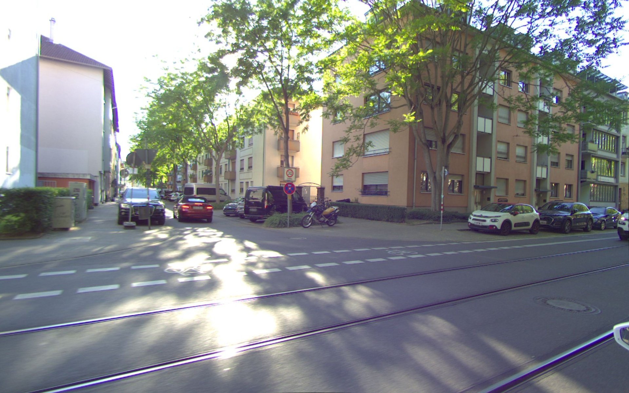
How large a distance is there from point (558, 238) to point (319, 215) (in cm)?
1006

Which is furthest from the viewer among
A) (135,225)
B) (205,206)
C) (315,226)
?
(205,206)

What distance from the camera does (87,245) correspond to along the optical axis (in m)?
8.54

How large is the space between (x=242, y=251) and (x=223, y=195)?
103 feet

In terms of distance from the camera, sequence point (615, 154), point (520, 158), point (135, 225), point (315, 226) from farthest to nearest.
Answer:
1. point (615, 154)
2. point (520, 158)
3. point (315, 226)
4. point (135, 225)

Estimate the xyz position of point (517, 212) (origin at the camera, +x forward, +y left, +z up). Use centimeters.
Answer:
(1553, -965, -61)

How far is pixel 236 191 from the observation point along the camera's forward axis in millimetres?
43142

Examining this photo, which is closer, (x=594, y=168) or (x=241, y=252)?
(x=241, y=252)

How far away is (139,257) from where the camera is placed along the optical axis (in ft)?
24.2

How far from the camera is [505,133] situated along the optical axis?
26.8 meters

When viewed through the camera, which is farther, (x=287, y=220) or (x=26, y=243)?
(x=287, y=220)

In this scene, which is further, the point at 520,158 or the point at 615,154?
the point at 615,154

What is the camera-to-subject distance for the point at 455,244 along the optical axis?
10.6 m

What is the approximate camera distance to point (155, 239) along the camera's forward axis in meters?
9.90

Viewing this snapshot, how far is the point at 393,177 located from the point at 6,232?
19.2 meters

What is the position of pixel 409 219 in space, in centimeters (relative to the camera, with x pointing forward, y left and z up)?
(1816, -521, -112)

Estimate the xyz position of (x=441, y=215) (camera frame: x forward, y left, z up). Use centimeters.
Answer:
(1848, -713, -88)

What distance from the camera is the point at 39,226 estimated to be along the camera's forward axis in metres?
9.88

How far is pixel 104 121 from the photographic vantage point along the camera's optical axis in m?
33.7

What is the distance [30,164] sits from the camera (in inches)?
785

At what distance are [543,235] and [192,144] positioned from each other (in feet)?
94.1

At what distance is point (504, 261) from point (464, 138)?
60.4ft

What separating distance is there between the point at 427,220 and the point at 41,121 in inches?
1208
